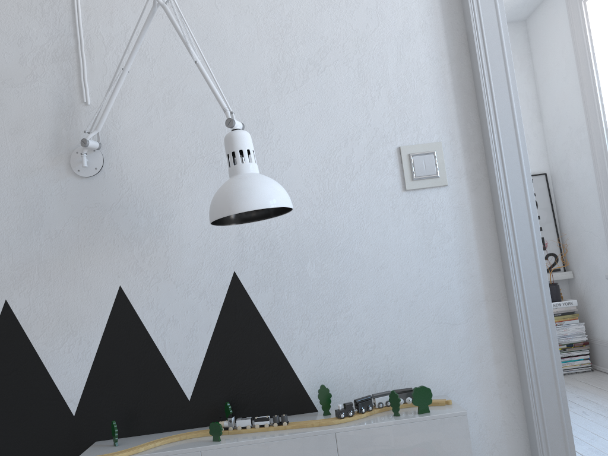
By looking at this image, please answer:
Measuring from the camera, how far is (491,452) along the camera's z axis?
1455mm

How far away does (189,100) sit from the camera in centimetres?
152

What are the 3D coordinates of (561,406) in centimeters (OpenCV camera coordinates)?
(69, 47, 142)

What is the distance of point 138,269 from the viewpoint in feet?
4.83

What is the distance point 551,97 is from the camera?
426cm

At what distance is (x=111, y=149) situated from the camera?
150 centimetres

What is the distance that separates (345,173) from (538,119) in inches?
141

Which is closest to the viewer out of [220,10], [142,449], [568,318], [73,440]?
[142,449]

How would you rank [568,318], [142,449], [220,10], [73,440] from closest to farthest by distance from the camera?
[142,449], [73,440], [220,10], [568,318]

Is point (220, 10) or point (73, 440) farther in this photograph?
point (220, 10)

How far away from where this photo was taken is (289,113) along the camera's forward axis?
4.98 feet

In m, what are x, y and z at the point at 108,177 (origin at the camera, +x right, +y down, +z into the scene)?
(-0.55, -0.16, 1.49)

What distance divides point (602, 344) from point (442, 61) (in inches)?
129

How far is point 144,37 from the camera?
1.53 metres

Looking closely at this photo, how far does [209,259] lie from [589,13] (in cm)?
353

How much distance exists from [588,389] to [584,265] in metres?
0.99

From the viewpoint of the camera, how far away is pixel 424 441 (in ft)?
4.20

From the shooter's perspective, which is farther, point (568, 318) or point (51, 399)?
point (568, 318)

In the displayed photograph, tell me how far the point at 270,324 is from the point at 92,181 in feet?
2.12

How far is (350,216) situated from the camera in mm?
1500

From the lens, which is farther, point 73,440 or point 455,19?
point 455,19

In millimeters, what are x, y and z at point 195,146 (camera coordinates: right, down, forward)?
(-311, -244, 1505)

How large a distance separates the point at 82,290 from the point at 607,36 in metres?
3.82
